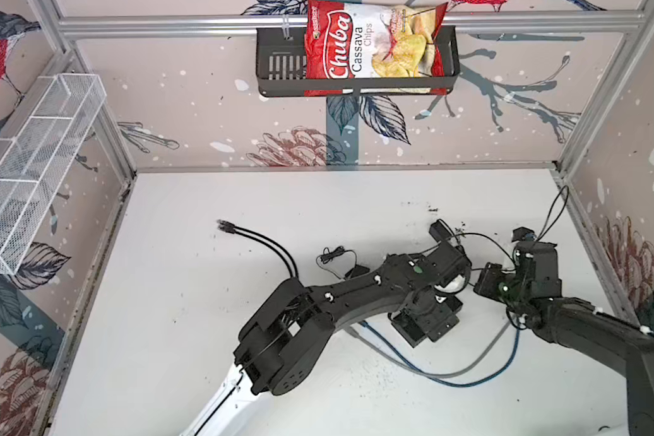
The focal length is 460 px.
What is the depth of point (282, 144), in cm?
124.4
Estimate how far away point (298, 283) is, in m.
0.601
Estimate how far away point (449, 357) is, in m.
0.902
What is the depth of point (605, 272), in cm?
108.0
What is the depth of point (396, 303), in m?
0.691
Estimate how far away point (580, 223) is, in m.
1.167
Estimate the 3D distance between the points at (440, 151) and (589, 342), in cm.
74.9
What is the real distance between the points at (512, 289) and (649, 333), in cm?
28.1
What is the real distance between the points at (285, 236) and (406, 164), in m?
0.422
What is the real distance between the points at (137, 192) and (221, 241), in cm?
30.4
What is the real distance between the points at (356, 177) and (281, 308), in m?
0.751
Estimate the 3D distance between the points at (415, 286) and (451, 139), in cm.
66.4
